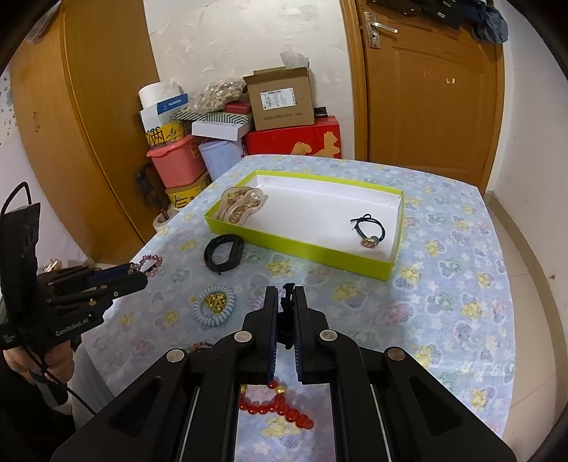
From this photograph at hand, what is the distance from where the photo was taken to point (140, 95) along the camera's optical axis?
66.2cm

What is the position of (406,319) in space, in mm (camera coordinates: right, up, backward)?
(129, -84, -191)

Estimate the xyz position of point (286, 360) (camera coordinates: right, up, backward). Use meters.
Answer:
(0.003, -0.117, -0.186)

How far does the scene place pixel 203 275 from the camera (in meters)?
0.280

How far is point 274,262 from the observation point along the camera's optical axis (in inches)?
10.94

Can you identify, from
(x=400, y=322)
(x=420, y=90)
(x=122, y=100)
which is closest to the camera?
(x=400, y=322)

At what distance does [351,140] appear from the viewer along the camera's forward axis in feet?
3.136

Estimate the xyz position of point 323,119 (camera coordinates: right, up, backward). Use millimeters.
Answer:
(180, 522, -846)

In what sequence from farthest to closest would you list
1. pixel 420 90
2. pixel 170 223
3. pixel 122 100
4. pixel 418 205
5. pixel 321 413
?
pixel 420 90 > pixel 122 100 > pixel 170 223 > pixel 418 205 > pixel 321 413

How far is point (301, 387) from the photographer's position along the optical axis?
0.539 feet

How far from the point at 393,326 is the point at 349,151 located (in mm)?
990

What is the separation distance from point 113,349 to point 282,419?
0.786 ft

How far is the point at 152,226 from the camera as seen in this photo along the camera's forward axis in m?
0.895

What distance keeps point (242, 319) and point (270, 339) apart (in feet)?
0.545

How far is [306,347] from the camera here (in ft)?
0.225

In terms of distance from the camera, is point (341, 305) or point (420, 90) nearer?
point (341, 305)

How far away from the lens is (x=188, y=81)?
81.1 centimetres

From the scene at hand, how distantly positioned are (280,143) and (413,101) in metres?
0.656

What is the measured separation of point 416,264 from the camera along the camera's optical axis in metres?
0.237

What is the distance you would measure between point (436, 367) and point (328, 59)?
1.055 metres

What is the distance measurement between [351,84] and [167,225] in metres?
0.925

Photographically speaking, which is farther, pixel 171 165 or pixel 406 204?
pixel 171 165

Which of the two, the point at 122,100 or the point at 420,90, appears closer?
the point at 122,100
